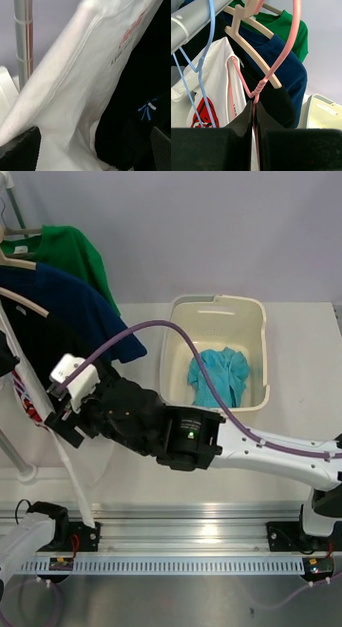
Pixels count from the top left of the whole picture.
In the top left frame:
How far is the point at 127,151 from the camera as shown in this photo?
1.243 ft

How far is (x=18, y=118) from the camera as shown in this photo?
0.120 meters

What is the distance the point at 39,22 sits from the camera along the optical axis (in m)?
0.579

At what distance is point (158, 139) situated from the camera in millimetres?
128

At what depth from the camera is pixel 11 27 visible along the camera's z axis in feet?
1.805

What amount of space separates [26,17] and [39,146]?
18.1 centimetres

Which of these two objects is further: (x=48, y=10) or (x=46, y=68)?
(x=48, y=10)

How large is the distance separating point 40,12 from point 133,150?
0.380 metres

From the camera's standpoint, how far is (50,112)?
160 mm

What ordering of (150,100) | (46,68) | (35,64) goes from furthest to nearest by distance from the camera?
(35,64)
(150,100)
(46,68)

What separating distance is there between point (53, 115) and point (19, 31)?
0.168 m

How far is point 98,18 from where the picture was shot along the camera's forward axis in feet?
0.445

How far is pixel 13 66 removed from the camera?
64.9 centimetres

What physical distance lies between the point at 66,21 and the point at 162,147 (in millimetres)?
541

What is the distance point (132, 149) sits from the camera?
36.8 centimetres

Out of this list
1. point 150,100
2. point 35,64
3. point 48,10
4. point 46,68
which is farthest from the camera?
point 35,64

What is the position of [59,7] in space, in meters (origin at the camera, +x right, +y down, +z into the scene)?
(-0.063, -0.185, 0.569)

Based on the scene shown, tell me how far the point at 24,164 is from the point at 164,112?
0.222 meters

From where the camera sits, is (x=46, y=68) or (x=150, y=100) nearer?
(x=46, y=68)

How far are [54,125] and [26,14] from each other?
160 mm

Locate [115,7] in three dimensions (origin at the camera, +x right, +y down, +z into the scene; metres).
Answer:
(0.019, -0.049, 0.148)

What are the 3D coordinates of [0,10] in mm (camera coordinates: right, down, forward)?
(-179, -156, 506)
